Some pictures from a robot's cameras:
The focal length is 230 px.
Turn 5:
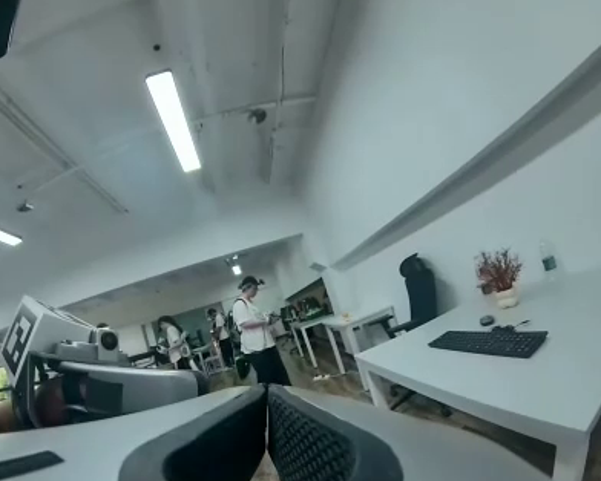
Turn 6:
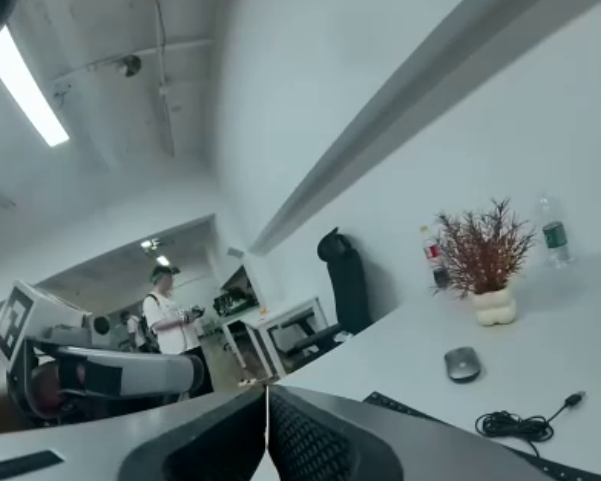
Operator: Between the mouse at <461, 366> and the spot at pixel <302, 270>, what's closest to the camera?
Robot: The mouse at <461, 366> is closer.
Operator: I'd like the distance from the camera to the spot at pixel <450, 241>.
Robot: Close to 0.48 m.
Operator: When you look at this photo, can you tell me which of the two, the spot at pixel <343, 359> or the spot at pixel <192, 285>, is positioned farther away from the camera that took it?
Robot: That's the spot at pixel <192, 285>.
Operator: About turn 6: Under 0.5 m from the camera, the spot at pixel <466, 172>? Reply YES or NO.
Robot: NO
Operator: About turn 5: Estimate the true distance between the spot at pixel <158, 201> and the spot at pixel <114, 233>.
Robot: About 0.89 m, straight-line.
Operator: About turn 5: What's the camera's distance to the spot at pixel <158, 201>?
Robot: Around 3.17 m.
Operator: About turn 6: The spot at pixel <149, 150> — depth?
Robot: The depth is 2.64 m.
